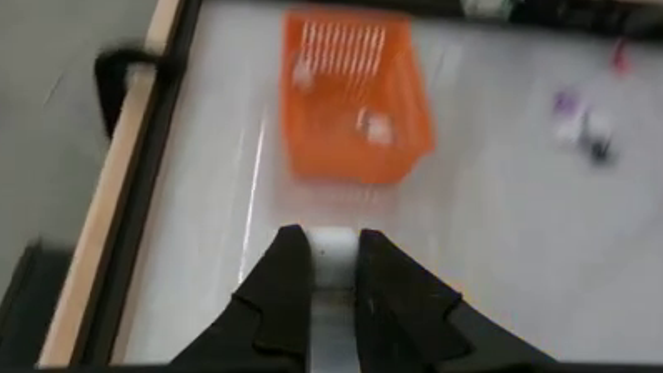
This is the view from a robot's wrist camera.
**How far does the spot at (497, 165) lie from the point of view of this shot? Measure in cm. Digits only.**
47.6

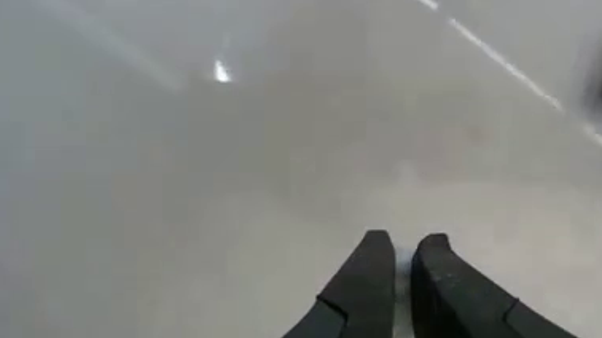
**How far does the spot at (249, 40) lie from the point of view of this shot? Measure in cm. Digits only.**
16.3

